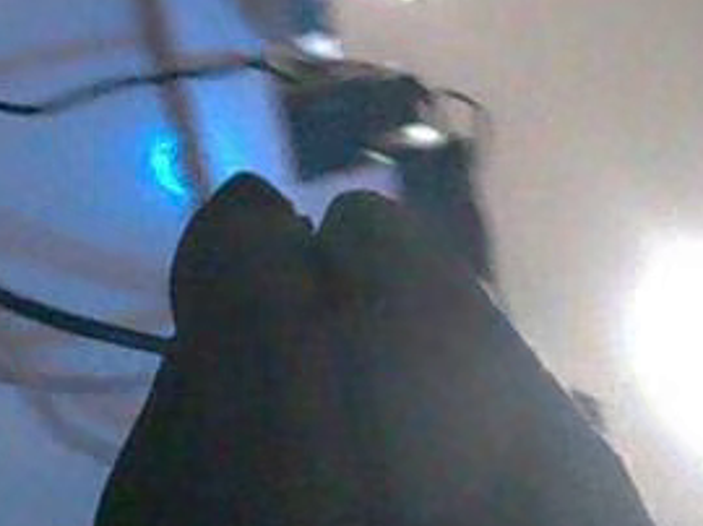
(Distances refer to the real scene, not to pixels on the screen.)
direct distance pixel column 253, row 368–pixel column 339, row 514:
12 millimeters
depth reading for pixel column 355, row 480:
68 millimeters
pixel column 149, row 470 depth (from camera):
67 millimeters
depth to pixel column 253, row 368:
71 millimeters
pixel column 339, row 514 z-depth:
65 millimeters
